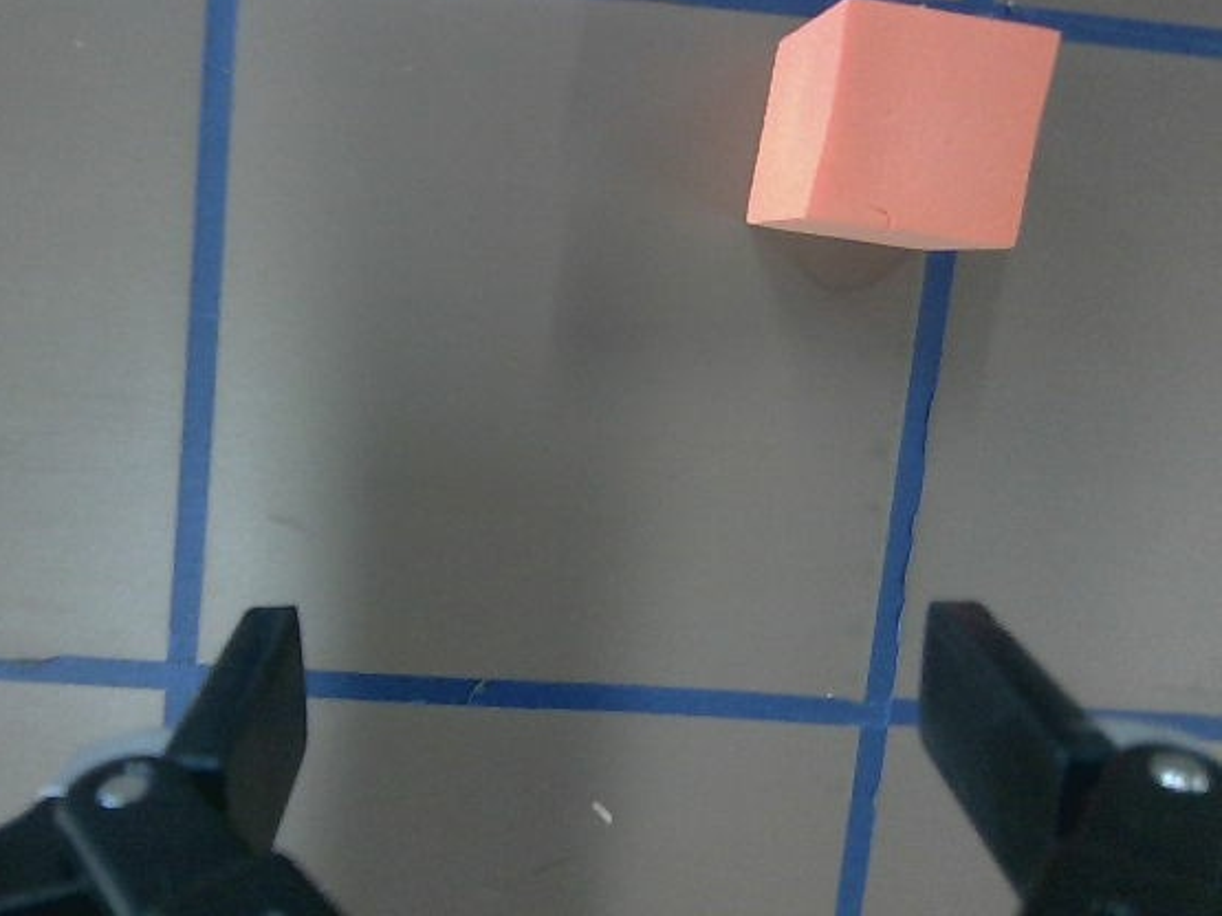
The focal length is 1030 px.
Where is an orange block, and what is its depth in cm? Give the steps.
Location: (901, 124)
Edges: (768, 103), (1033, 149)
Apparent span = √((1033 − 768)² + (149 − 103)²) = 269 px
Real span ≈ 8.1 cm
Distance = focal length × real span ÷ apparent span = 1030 × 8.1 ÷ 269 = 31.0 cm
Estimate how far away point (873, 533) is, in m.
0.357
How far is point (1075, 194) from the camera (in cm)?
34.9
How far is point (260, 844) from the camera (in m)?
0.114
